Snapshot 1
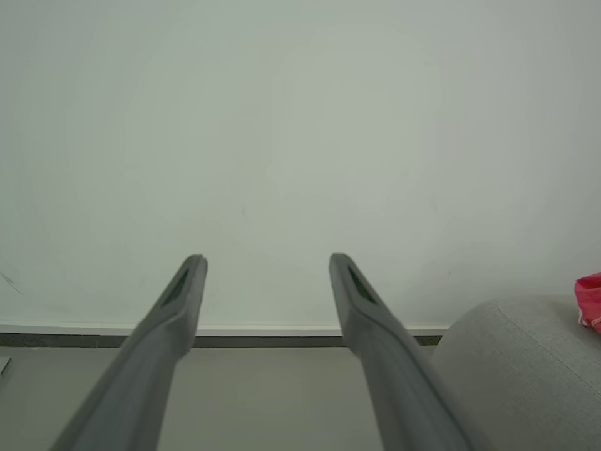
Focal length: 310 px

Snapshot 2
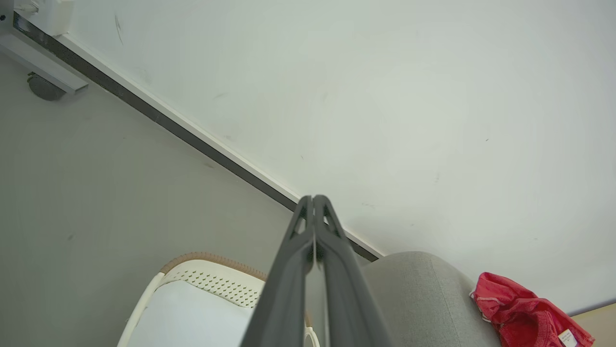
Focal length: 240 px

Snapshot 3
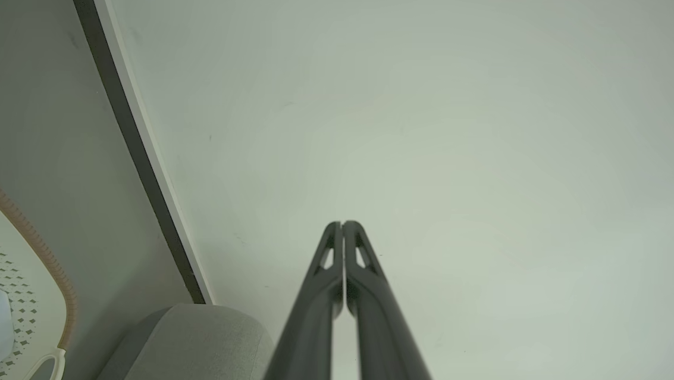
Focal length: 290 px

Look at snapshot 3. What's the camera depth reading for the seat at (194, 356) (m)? 0.555
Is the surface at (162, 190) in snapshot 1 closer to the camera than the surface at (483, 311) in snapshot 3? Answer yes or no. yes
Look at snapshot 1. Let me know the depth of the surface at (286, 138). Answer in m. 0.596
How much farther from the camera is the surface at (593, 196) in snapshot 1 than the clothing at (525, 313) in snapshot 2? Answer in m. 0.421
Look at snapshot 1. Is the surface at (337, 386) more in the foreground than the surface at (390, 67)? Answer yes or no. no
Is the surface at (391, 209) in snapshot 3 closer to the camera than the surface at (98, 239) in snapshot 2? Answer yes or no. no
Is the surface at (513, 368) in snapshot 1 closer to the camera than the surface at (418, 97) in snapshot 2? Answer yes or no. yes
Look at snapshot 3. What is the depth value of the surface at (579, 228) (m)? 0.724
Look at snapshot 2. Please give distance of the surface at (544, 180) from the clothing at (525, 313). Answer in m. 0.487
